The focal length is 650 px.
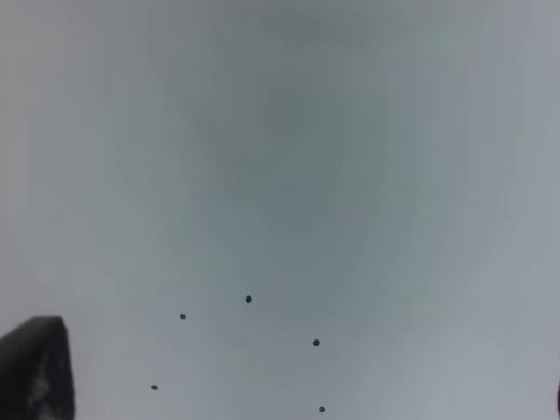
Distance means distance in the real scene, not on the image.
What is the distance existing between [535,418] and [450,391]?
36mm

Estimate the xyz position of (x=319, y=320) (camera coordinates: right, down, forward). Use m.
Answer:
(0.016, 0.045, 0.265)

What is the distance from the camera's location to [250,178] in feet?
0.856

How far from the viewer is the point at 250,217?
26.2 cm

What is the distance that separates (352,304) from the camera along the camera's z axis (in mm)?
264

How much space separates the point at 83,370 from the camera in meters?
0.271

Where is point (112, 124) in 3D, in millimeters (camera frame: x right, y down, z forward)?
(-66, -34, 260)

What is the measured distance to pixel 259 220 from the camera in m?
0.262

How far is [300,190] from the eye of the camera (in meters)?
0.260

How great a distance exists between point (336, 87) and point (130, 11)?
3.36 inches

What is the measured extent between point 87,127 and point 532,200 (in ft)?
0.583

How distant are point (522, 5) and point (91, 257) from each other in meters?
0.196

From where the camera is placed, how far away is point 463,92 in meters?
0.254

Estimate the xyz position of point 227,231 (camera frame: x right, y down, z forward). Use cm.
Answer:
(-2.1, 0.9, 26.3)

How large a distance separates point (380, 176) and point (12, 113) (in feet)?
0.483

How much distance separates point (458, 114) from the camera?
25.5 centimetres

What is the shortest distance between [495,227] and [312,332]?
8.4 cm

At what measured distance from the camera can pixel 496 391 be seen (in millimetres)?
264
